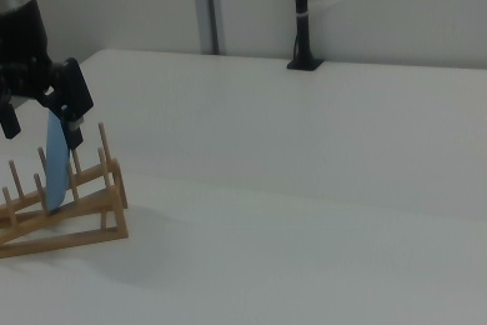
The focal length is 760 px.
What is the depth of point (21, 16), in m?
0.76
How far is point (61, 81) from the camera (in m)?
0.79
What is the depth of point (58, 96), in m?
0.82
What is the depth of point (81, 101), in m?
0.82
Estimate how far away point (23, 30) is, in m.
0.77
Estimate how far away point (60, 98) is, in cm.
83.5
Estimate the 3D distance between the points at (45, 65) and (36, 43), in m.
0.03
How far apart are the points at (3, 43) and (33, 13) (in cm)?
4.4
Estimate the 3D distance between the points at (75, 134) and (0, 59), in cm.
11.5
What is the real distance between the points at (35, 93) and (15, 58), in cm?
4.7
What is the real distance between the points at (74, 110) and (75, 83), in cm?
2.9
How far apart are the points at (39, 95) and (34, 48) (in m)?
0.05
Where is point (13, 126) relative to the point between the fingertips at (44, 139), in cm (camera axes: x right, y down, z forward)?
-3.9, -1.6, 1.3
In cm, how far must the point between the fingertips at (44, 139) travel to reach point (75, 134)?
6.0
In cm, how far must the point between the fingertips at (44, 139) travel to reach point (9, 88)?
7.4
